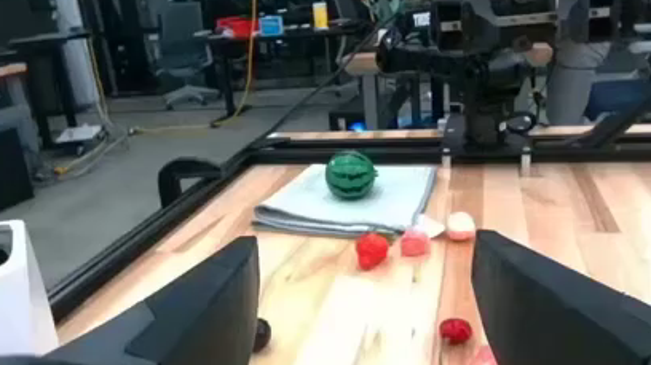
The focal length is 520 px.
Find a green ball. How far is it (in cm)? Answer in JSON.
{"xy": [350, 174], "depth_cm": 61.9}
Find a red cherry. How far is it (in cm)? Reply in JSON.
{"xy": [370, 243], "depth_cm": 50.0}
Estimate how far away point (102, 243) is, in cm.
257.9
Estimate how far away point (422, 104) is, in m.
3.024
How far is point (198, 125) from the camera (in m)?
4.458
